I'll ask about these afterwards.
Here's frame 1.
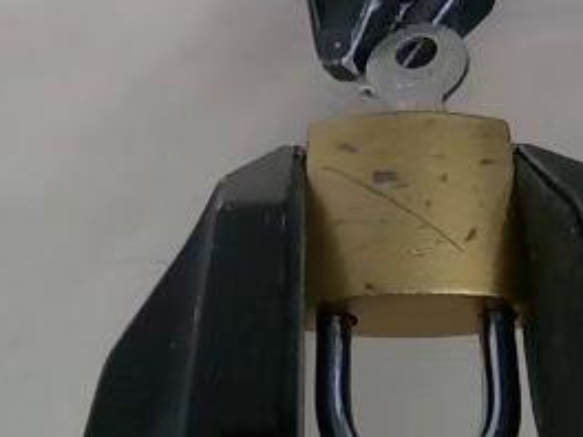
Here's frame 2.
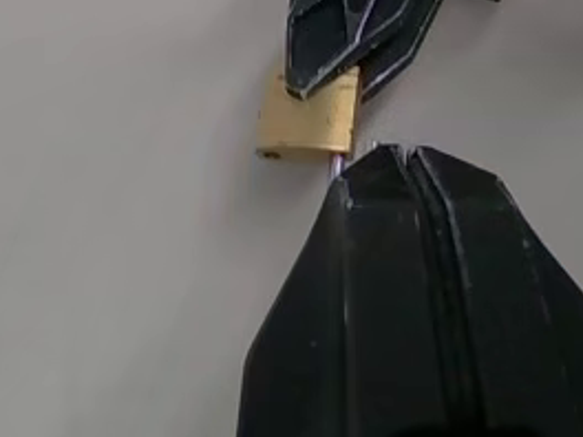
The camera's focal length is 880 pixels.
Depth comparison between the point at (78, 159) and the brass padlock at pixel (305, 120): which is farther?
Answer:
the point at (78, 159)
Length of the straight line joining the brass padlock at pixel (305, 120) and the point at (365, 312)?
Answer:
0.137 metres
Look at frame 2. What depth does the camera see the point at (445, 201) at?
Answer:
0.078 metres
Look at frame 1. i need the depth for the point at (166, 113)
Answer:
0.258 metres
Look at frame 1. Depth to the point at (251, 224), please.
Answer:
0.085 metres
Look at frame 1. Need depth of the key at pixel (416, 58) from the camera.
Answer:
0.108 metres
